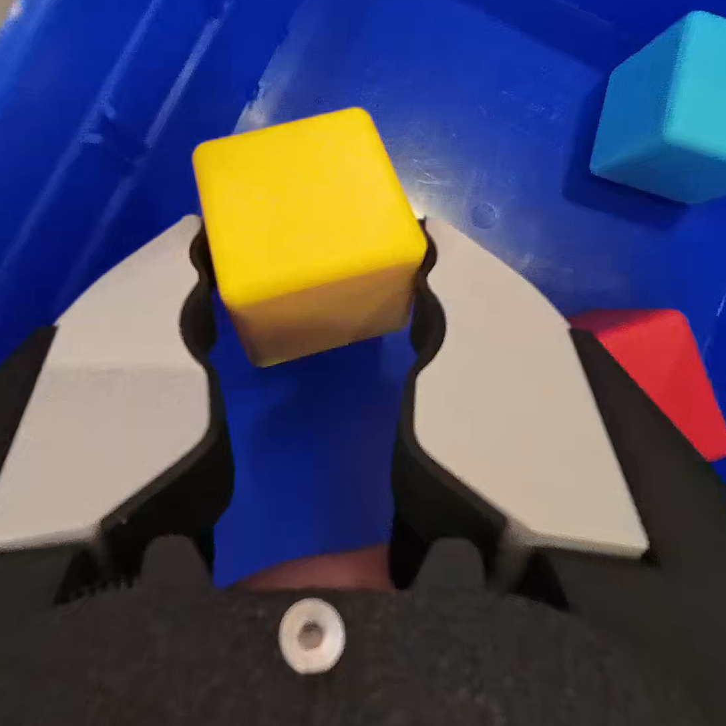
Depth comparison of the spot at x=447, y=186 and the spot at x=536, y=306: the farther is the spot at x=447, y=186.
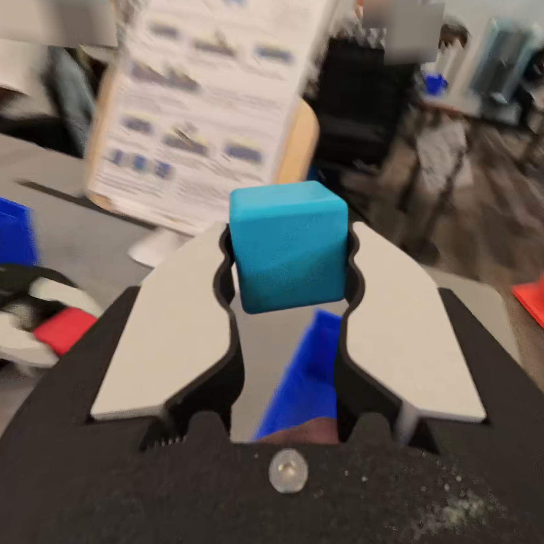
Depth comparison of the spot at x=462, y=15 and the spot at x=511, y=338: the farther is the spot at x=462, y=15.
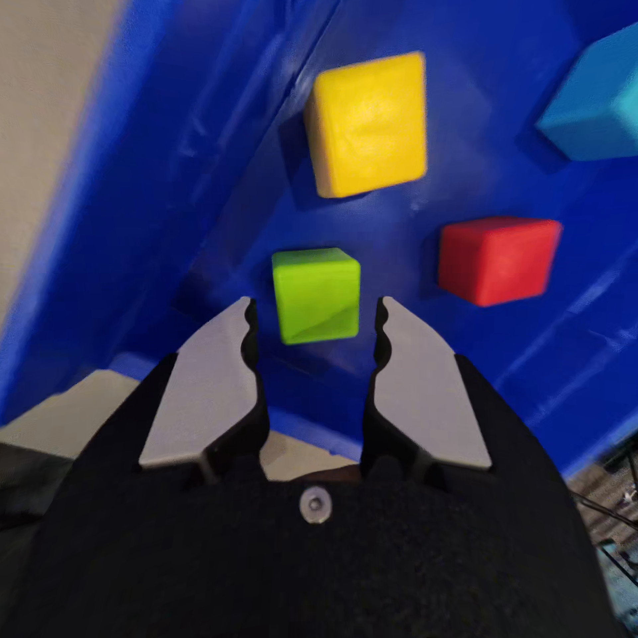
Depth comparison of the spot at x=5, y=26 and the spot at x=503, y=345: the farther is the spot at x=503, y=345.
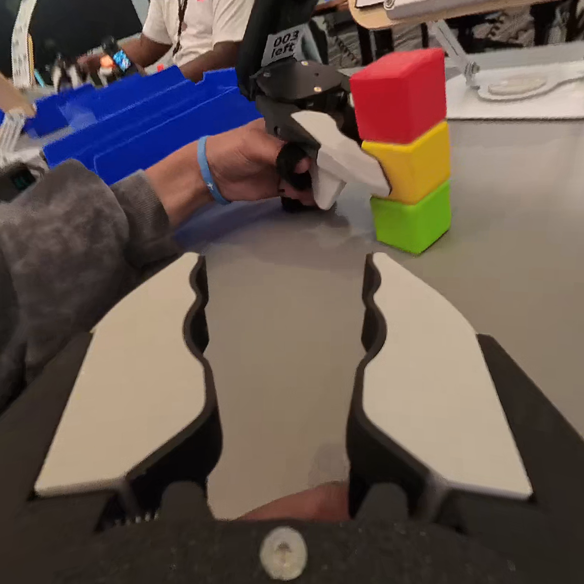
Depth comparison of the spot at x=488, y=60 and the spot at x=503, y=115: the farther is the spot at x=488, y=60.
